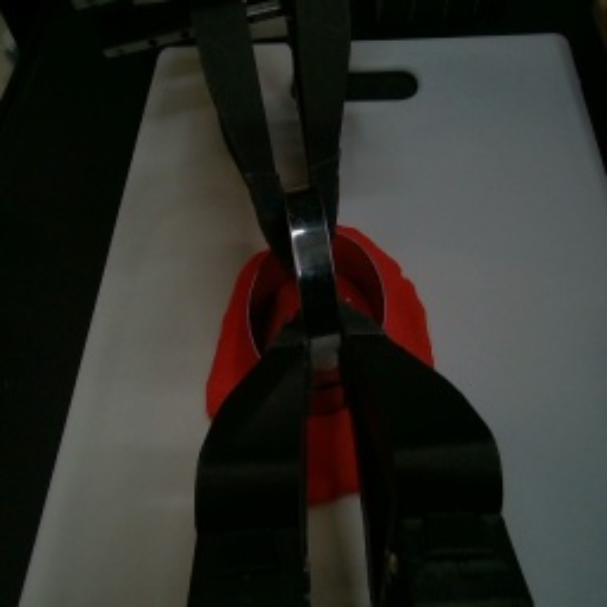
Of pixel [482, 546] and pixel [314, 321], the shallower in depth is pixel [482, 546].
The range from the camera to pixel [278, 577] is 2.6 inches.
In this photo, of pixel [5, 145] and pixel [247, 482], the one closer to the camera is pixel [247, 482].
The distance between the lens and pixel [484, 551] is 2.6 inches.
The distance from the camera to pixel [482, 567] is 2.6 inches.
